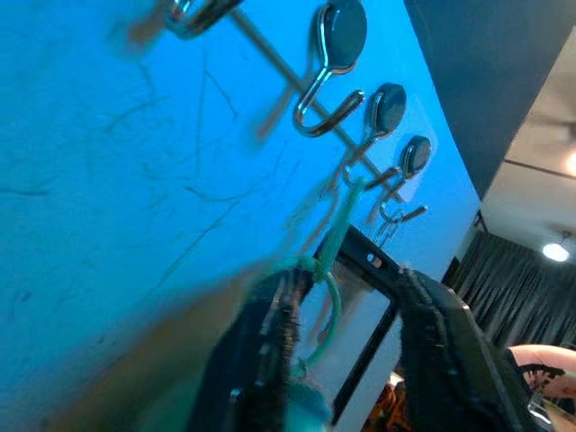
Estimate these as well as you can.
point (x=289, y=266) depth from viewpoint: 0.14 m
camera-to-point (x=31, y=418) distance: 0.08 m
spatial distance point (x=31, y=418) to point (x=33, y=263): 0.04 m
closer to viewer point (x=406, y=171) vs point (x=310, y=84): point (x=310, y=84)
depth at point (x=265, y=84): 0.10 m
